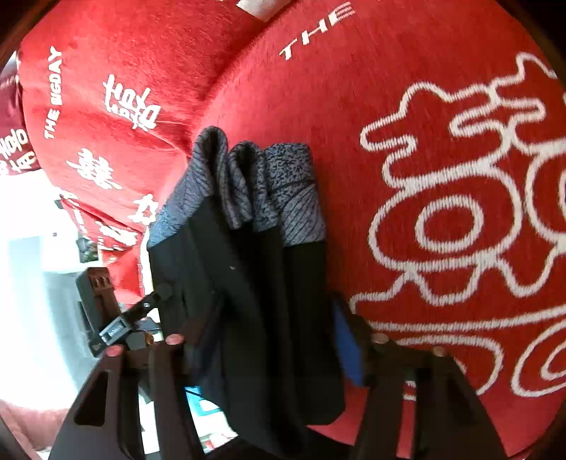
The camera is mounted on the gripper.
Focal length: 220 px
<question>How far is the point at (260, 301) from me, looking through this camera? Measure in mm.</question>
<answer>around 97 mm</answer>
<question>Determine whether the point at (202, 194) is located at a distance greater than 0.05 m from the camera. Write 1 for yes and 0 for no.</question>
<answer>1</answer>
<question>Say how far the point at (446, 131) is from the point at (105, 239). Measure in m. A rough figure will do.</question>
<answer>around 1.84 m</answer>
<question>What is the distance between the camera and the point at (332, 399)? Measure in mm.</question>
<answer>around 98 mm</answer>
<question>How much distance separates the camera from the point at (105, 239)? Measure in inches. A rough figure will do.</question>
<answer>around 50 in</answer>
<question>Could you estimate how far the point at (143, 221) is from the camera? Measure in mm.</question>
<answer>around 867 mm</answer>
